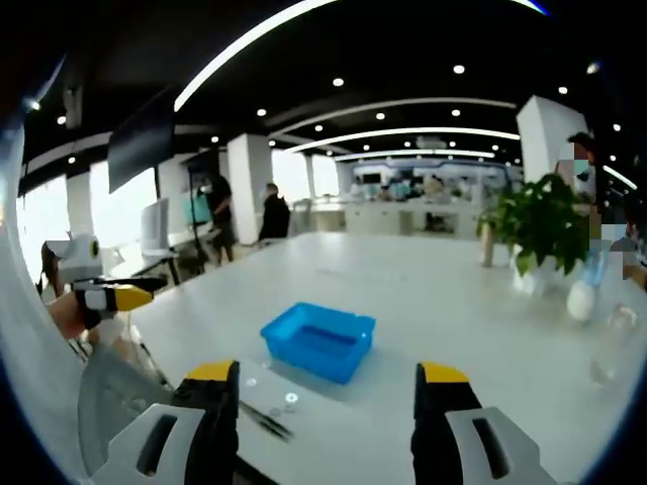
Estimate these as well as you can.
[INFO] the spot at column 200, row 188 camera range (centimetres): 174.8
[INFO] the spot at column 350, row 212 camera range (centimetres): 286.6
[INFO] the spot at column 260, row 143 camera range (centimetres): 373.0
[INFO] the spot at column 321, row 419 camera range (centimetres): 22.8
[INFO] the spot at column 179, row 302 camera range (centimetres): 60.8
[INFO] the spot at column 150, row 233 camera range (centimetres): 75.4
